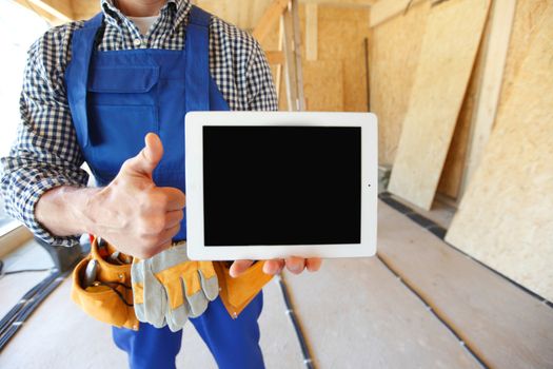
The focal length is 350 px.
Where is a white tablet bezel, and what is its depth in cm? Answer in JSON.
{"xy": [276, 120], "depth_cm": 44.8}
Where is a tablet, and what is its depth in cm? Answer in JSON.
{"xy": [280, 186], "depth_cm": 47.2}
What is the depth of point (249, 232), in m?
0.477
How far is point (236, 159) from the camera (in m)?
0.460
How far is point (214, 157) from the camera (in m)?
0.459
